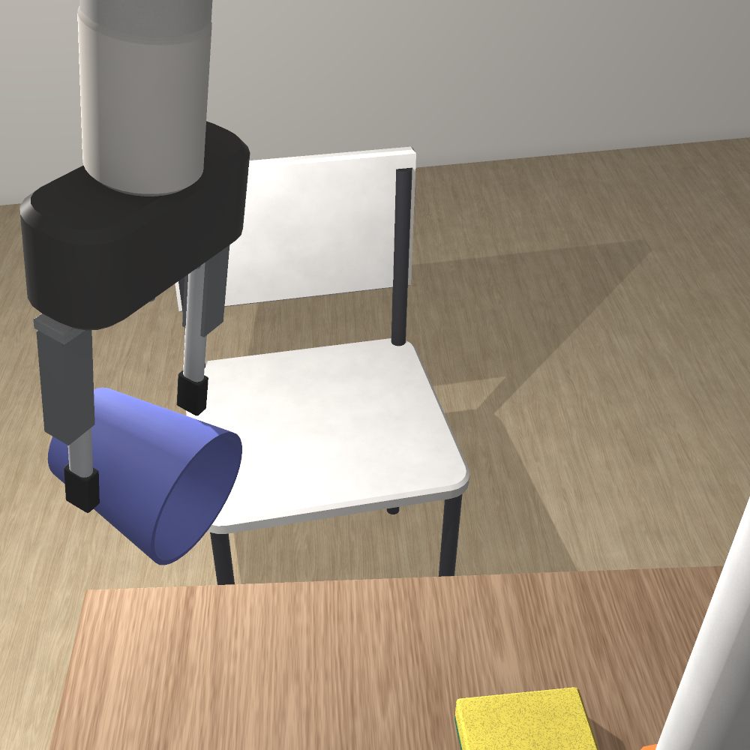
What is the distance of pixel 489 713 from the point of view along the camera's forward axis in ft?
2.287

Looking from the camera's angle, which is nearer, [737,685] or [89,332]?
[737,685]

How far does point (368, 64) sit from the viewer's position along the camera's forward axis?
10.374ft

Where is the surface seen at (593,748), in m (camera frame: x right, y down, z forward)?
(0.157, 0.267, 0.676)

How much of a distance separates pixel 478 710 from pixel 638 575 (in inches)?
8.62

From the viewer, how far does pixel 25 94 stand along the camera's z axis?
9.761 ft

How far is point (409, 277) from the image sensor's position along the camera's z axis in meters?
1.719

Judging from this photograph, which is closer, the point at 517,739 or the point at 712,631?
the point at 712,631

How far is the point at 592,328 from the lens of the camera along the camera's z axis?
264.8cm

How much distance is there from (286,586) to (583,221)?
253.2cm

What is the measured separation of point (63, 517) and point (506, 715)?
157.1 cm

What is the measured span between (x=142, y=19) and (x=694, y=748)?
1.228 ft

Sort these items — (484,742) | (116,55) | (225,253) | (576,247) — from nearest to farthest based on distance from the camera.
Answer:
1. (116,55)
2. (225,253)
3. (484,742)
4. (576,247)

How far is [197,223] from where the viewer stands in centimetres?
42.4

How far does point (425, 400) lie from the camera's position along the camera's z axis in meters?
1.668

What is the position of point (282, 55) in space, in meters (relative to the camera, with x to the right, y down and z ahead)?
(-0.302, -1.044, 3.080)

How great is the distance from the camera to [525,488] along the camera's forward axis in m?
2.146
